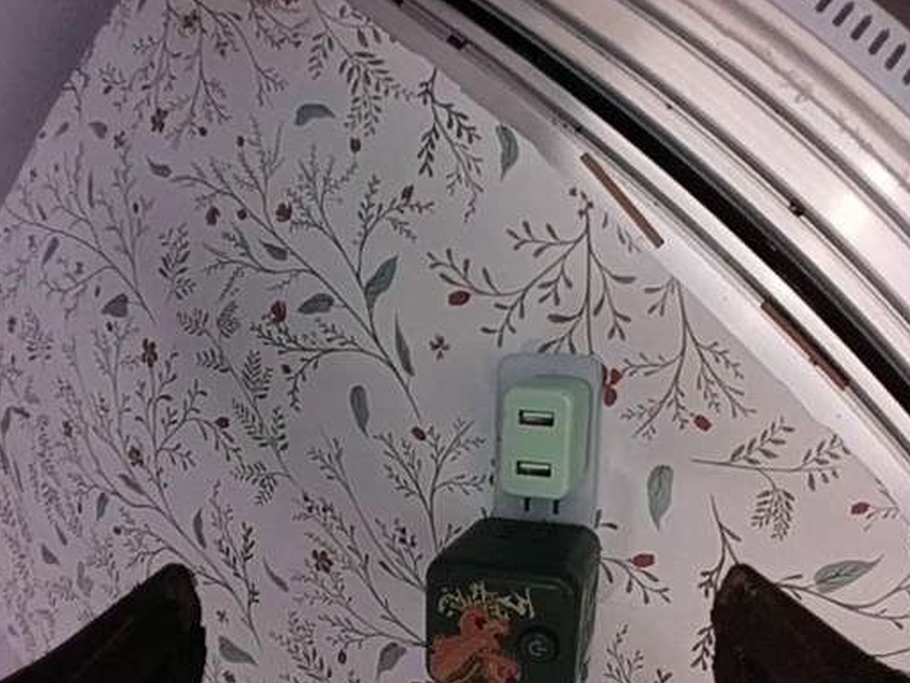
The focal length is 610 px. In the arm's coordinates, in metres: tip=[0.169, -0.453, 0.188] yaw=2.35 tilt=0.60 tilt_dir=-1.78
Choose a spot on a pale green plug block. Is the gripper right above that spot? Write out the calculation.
Pale green plug block: pixel (544, 431)
Where the gripper would land: (577, 469)
Offset right in the image ≈ -0.011 m
Offset up in the image ≈ 0.014 m
Image right, in the arm's axes = (cos(yaw), sin(yaw)) = (cos(2.35), sin(2.35)) = (-0.703, 0.711)
Image up, in the arm's axes = (-sin(yaw), cos(yaw)) = (-0.711, -0.703)
Move = offset right × image right + offset up × image up = -0.011 × (-0.703, 0.711) + 0.014 × (-0.711, -0.703) = (-0.002, -0.018) m
Target = tip + move = (0.169, -0.453) + (-0.002, -0.018) = (0.167, -0.471) m
Distance to move = √((-0.002)² + (-0.018)²) = 0.018 m
Lined up (within 0.02 m)? 0.018 < 0.02, so yes
